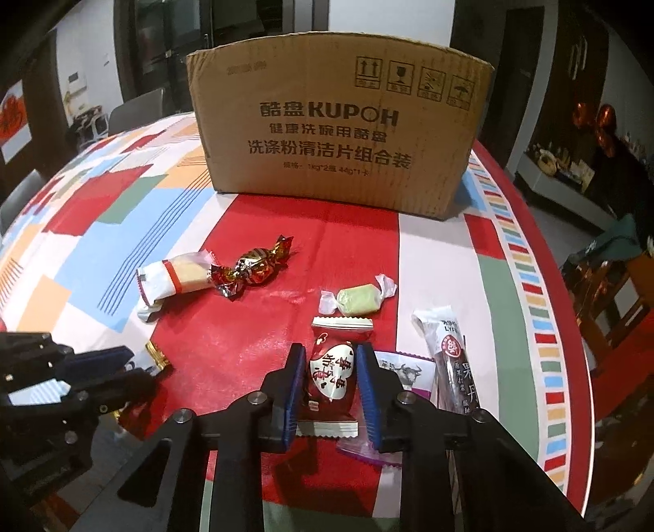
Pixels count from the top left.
does the surface at (441, 282) exceed 20 cm in distance from the camera
Answer:
Nope
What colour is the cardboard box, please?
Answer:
Brown
Can you tell me which is farther away, the surface at (386, 276) or the red sweet packet seen at (332, 381)?
Answer:
surface at (386, 276)
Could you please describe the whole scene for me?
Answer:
Several wrapped sweets or snacks lie on a table covered with a colourful patterned cloth, with a cardboard box standing behind them. Black gripper jaws reach in from the bottom of the view, around a dark red packet, and another black mechanical arm is visible on the left. The background shows a room with chairs and dark furniture.
How far back from the lens is the surface at (304, 116)? Measure in cm. Just the number.
Answer:
15.8
Between the red sweet packet seen at (332, 381) and the surface at (382, 227), how far is it? Measure in cm. Just the number.
Answer:
13.9
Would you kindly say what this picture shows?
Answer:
It shows a black gripper reaching towards wrapped snacks on a brightly patterned tablecloth, with a cardboard box at the back.
